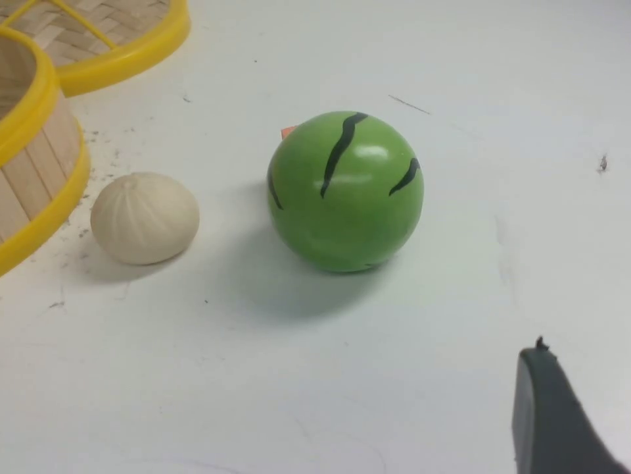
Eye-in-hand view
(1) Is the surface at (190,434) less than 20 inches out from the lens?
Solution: yes
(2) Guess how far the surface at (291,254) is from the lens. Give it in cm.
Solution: 30.5 centimetres
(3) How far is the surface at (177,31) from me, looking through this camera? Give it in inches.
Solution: 19.4 inches
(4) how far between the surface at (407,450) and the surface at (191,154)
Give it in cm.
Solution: 23.9 centimetres
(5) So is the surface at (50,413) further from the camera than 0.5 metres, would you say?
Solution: no
